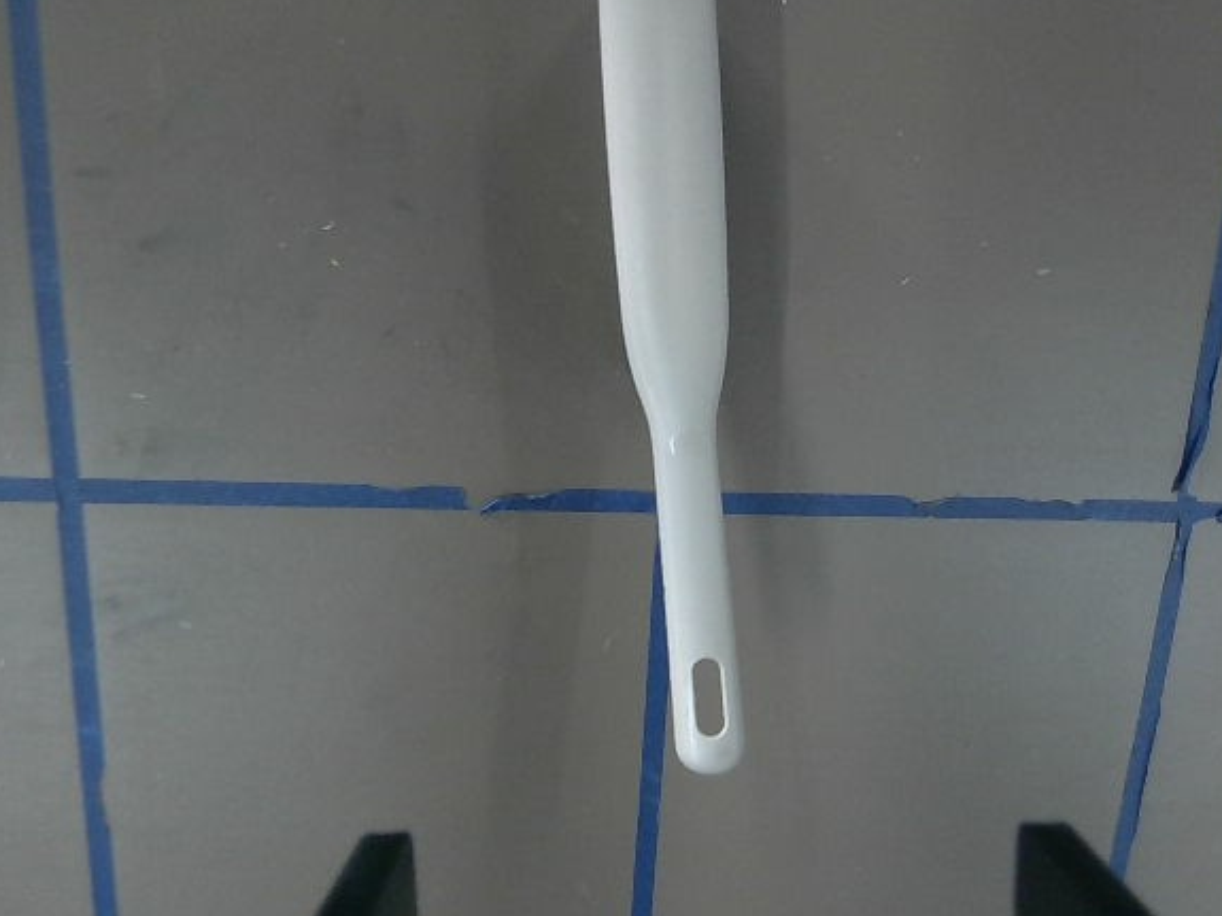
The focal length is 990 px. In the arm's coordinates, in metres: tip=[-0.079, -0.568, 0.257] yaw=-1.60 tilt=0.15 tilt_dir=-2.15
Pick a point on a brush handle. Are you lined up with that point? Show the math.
Brush handle: at (659, 35)
Where the gripper would land: (589, 523)
Offset right in the picture ≈ 0.024 m
Offset up in the picture ≈ 0.174 m
Picture right, in the arm's axes = (cos(yaw), sin(yaw)) = (cos(-1.60), sin(-1.60)) = (-0.029, -1.000)
Picture up, in the arm's axes = (-sin(yaw), cos(yaw)) = (1.000, -0.029)
Move = offset right * picture right + offset up * picture up = 0.024 * (-0.029, -1.000) + 0.174 * (1.000, -0.029) = (0.173, -0.029) m
Target = tip + move = (-0.079, -0.568) + (0.173, -0.029) = (0.094, -0.597) m
Distance to move = sqrt(0.173^2 + (-0.029)^2) = 0.175 m
Lined up (within 0.02 m)? 0.175 >= 0.02, so no
